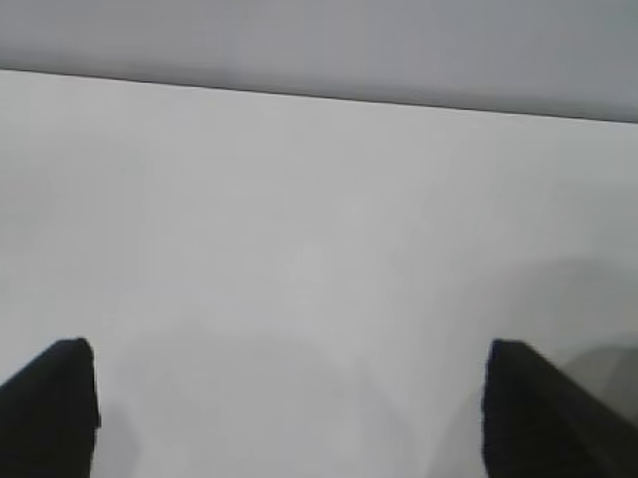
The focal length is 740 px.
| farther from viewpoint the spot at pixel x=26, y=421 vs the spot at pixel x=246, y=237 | The spot at pixel x=246, y=237. |
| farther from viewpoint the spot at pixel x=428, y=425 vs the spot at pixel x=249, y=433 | The spot at pixel x=428, y=425. |
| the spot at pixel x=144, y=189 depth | 0.314 m. |
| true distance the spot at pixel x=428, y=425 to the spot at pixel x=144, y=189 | 0.169 m. |
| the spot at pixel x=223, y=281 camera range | 0.316 m. |
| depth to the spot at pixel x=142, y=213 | 0.309 m. |
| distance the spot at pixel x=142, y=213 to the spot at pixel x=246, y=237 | 0.049 m. |
